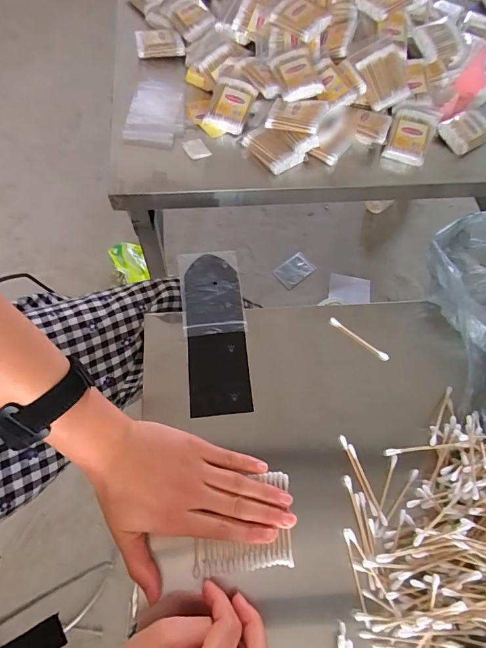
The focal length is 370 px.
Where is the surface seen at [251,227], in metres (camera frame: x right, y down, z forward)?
(0.025, -0.274, 1.060)

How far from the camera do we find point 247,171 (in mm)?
521

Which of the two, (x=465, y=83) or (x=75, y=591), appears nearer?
(x=465, y=83)

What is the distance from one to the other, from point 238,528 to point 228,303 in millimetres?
214

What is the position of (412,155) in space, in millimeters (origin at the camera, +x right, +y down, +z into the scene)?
(237, -236, 525)

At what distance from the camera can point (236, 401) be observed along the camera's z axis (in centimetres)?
36.6

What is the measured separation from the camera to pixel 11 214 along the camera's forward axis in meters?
1.08

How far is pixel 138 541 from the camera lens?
11.94 inches

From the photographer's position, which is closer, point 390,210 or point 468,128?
point 468,128

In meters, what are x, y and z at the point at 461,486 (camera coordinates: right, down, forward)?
(0.190, 0.142, 0.326)

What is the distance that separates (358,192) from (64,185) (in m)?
0.91

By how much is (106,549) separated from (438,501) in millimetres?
653

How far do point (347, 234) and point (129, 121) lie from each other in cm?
71.4

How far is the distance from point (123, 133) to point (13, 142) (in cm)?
89.0

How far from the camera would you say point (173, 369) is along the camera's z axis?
72.2 cm

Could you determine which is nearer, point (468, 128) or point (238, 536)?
point (238, 536)

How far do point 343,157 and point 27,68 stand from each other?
135.2 centimetres

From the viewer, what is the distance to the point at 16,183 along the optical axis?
3.644 feet

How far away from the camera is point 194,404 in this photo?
364 millimetres

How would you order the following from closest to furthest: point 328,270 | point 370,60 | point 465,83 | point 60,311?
point 60,311
point 370,60
point 465,83
point 328,270

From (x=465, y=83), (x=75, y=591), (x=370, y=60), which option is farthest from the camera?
(x=75, y=591)

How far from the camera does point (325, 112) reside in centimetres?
51.0

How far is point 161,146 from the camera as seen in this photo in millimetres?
523
